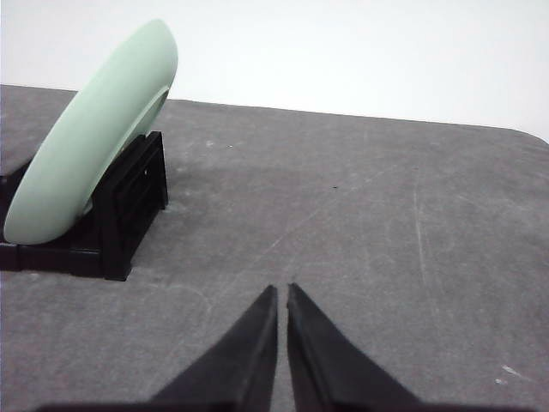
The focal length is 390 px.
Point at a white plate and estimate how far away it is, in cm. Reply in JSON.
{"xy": [117, 106], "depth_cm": 22.7}
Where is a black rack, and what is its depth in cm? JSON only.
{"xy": [99, 245], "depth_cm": 28.9}
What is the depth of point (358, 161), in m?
0.520
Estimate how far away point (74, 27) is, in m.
0.647
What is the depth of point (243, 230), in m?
0.363
